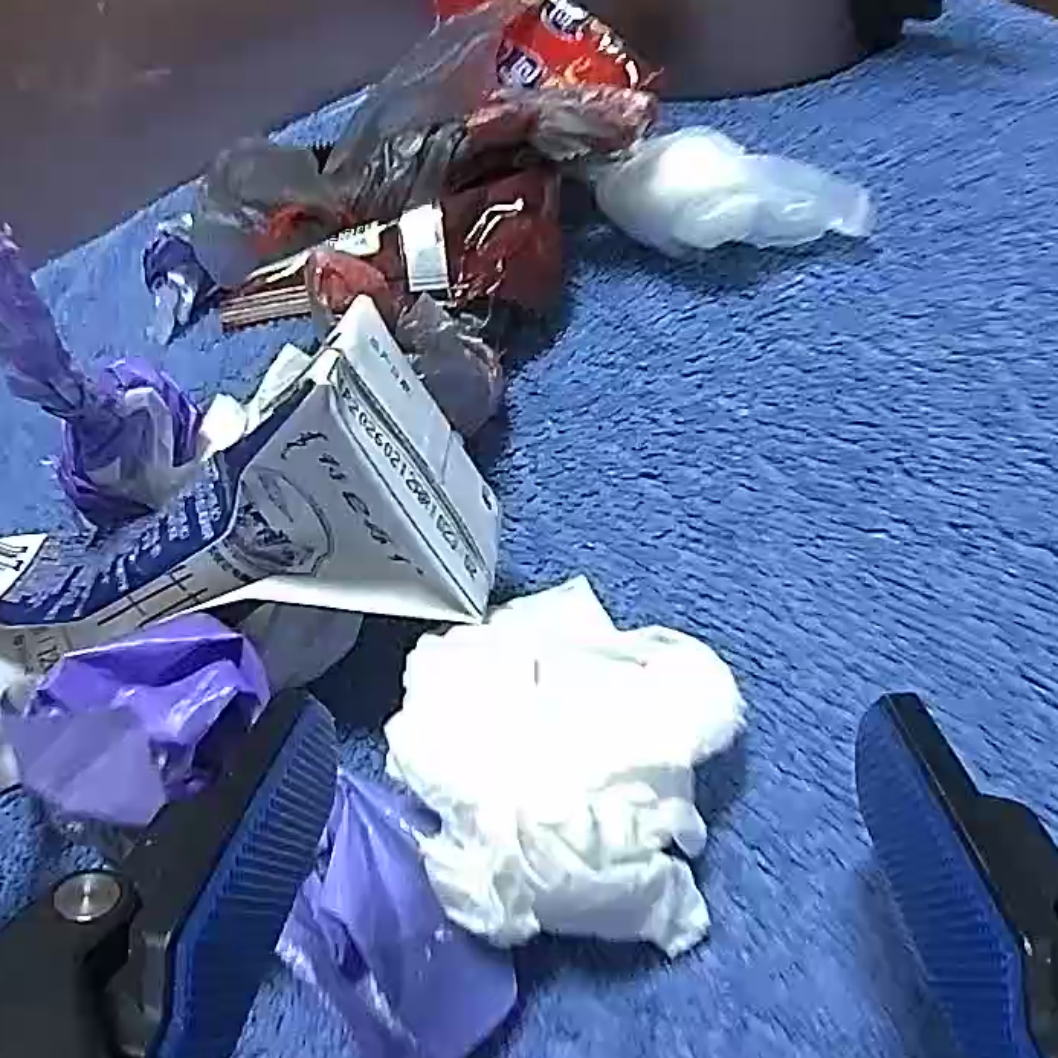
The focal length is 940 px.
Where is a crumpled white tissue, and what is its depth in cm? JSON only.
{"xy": [567, 780], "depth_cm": 13.4}
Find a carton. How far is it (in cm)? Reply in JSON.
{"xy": [338, 521], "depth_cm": 15.8}
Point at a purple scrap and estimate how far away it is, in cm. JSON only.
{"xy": [399, 948], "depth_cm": 13.0}
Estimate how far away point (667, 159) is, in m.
0.244
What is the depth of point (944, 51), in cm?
32.4
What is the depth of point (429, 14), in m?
0.439
